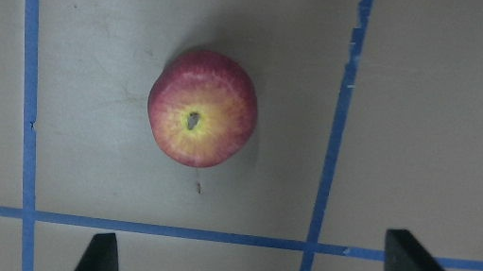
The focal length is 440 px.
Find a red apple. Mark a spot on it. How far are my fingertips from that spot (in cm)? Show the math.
Where the fingertips would meet: pixel (248, 240), depth ≈ 16.0 cm
Red apple: pixel (202, 98), depth ≈ 27.5 cm
Forward = object depth - fingertip depth = 27.5 - 16.0 = 11.5 cm
Right of the fingertips ≈ -2.0 cm
Down from the fingertips ≈ -4.8 cm
Distance = √(forward² + right² + down²) = √(11.5² + (-2.0)² + (-4.8)²) = 12.6 cm
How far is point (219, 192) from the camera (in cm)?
36.5
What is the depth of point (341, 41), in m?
0.326
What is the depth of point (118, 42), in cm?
32.7
